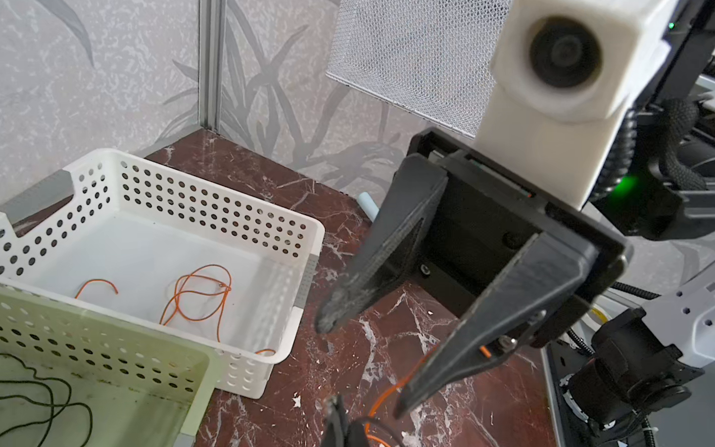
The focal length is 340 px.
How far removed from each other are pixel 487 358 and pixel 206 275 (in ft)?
1.24

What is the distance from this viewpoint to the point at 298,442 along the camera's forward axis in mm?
317

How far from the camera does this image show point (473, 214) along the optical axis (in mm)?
150

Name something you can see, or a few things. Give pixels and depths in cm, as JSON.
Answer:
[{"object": "white basket", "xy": [204, 198], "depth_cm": 44.5}]

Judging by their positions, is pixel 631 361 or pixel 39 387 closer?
pixel 39 387

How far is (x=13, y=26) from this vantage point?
1.238ft

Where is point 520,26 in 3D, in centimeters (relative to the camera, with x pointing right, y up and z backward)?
(4.7, 5.3, -10.5)

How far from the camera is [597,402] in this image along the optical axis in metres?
0.42

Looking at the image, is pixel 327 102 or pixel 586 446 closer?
pixel 586 446

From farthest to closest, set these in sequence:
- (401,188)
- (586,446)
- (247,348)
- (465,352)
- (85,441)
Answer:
(586,446)
(247,348)
(85,441)
(401,188)
(465,352)

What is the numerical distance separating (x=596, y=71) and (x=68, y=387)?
0.40m

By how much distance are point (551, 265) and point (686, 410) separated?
65.0 centimetres

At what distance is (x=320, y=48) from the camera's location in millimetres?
651

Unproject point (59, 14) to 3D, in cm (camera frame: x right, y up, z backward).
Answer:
(-36.6, 23.7, -42.0)

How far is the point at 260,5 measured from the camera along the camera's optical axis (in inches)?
25.25

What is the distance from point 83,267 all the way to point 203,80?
1.515 ft

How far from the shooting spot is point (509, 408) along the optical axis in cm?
42.7

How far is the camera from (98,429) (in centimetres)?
27.1
